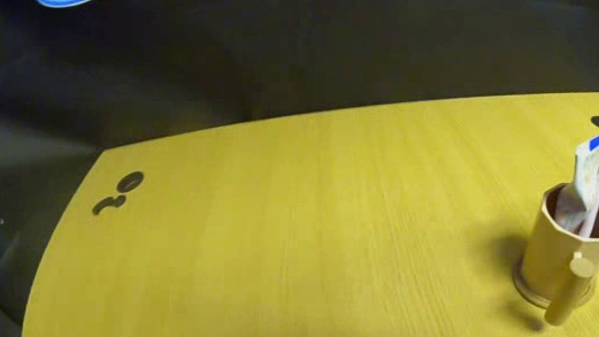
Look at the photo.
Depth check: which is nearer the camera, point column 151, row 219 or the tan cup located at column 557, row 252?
the tan cup located at column 557, row 252
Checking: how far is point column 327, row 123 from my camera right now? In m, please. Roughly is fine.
0.62 m
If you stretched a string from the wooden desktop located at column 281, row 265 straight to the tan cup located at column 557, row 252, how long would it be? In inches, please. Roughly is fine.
11 in
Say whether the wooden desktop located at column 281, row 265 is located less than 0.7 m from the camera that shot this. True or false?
true
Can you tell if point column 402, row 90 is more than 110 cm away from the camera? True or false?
false
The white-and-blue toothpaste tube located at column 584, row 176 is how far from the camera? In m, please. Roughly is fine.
0.22 m
